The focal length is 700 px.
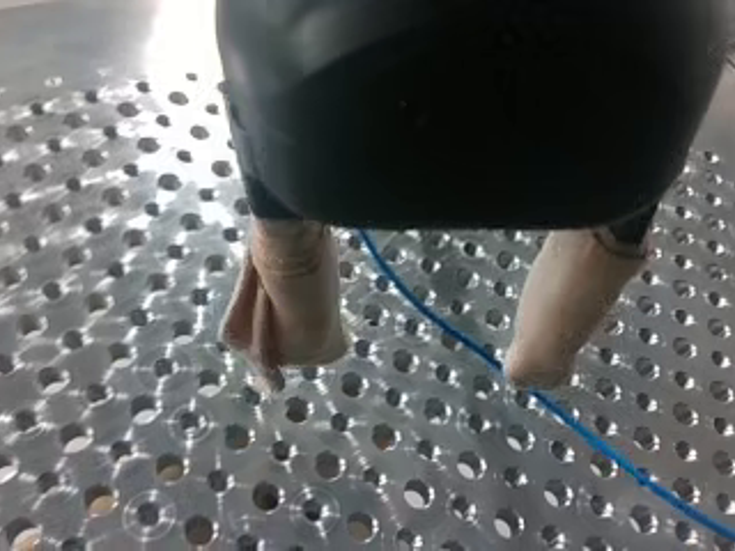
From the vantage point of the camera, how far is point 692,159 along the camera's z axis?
12.51 inches

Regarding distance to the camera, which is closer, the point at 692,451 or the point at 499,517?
the point at 499,517

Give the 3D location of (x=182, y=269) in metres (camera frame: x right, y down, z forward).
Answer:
(-0.062, -0.002, 0.238)

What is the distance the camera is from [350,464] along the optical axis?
209mm

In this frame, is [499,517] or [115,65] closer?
[499,517]

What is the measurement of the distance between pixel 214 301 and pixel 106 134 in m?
0.08

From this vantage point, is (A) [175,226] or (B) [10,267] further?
(A) [175,226]

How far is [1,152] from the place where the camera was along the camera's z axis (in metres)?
0.25

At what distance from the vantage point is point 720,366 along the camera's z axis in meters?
0.25

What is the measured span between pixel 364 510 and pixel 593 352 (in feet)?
0.34

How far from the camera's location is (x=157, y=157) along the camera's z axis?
0.869 feet

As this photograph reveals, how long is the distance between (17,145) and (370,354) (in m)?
0.15

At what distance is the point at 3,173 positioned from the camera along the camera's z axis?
0.25 meters

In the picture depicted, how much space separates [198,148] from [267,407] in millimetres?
110

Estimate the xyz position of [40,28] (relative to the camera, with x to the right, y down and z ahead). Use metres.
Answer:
(-0.133, -0.100, 0.293)

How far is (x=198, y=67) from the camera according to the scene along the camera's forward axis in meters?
0.30

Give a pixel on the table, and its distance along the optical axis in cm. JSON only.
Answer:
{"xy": [72, 345], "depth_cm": 21.7}

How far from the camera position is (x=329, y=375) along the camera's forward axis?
225 millimetres
